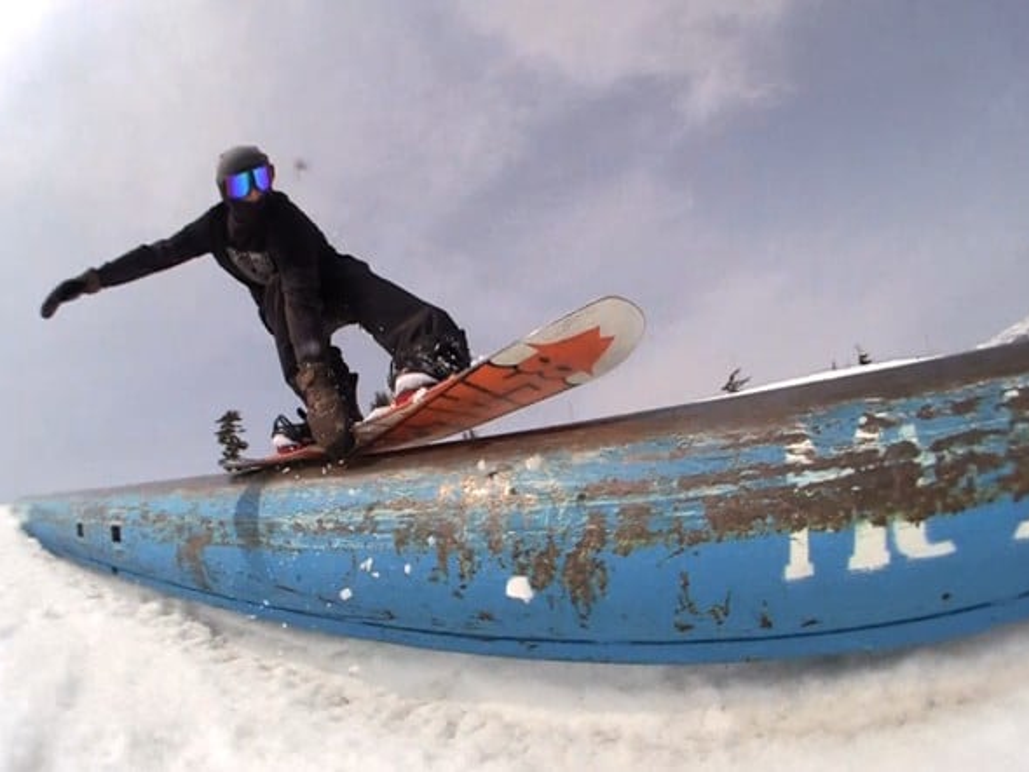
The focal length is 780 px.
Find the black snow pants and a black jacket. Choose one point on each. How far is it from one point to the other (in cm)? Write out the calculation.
Black snow pants: pixel (377, 318), depth ≈ 315.7 cm
Black jacket: pixel (250, 258), depth ≈ 322.9 cm
Offset in the image plane ≈ 59.8 cm
Depth offset = 322.9 - 315.7 = 7.2 cm
Total distance = sqrt(offset in the image plane^2 + depth offset^2) = sqrt(59.8^2 + 7.2^2) = 60.2 cm
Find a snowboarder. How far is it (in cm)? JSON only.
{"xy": [297, 298], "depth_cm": 291.0}
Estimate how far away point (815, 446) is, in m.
1.776
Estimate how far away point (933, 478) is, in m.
1.658
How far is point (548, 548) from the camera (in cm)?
197.7
